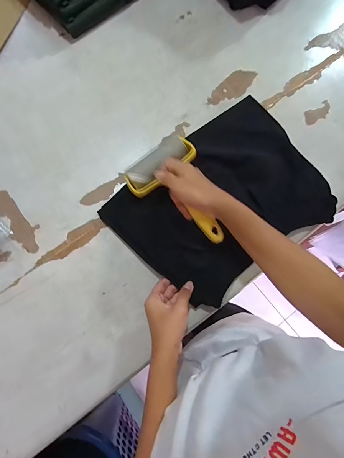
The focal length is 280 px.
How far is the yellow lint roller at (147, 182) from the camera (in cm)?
41.4
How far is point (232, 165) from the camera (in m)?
0.43
